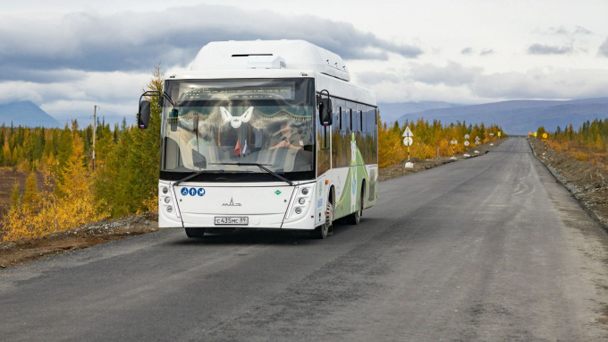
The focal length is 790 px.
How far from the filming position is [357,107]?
1686cm

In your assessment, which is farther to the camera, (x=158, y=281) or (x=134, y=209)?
(x=134, y=209)

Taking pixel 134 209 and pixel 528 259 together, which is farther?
pixel 134 209

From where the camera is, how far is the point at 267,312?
7.73 m

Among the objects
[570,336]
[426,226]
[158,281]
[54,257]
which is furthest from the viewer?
[426,226]

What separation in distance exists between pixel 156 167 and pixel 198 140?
41635 mm

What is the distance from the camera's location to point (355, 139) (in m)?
16.6

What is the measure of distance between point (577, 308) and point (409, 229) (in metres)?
8.28

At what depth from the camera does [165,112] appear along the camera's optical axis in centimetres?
1325

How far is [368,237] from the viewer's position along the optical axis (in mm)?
14797

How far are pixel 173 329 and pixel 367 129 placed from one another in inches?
458

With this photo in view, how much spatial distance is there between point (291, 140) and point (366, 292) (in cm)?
457

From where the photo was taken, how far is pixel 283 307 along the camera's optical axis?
7977 millimetres

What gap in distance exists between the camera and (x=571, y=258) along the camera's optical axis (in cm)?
1237

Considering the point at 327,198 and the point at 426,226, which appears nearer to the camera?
the point at 327,198

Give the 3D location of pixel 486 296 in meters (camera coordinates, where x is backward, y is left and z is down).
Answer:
(-8.77, -2.03, 1.40)

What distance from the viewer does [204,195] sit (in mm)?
13070

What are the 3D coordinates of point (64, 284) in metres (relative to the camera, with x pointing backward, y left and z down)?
(-9.47, 2.87, 1.36)

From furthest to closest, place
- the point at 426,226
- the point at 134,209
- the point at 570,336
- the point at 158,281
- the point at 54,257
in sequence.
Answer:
the point at 134,209 → the point at 426,226 → the point at 54,257 → the point at 158,281 → the point at 570,336

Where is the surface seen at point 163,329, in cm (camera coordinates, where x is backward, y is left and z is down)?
(-692, 123, 138)

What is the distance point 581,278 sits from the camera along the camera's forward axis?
10.3 meters

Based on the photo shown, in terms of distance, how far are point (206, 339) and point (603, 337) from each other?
135 inches

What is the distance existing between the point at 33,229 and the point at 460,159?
41.6 meters
